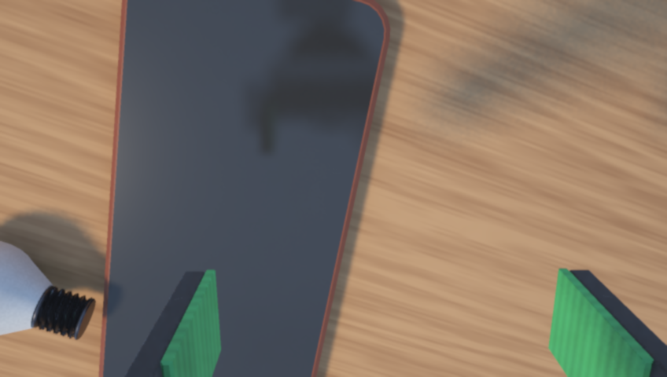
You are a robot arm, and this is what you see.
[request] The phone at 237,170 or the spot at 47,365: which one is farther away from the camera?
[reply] spot at 47,365
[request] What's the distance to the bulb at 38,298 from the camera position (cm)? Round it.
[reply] 17
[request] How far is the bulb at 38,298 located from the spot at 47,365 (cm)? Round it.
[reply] 5
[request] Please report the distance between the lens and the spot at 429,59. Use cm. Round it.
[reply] 16
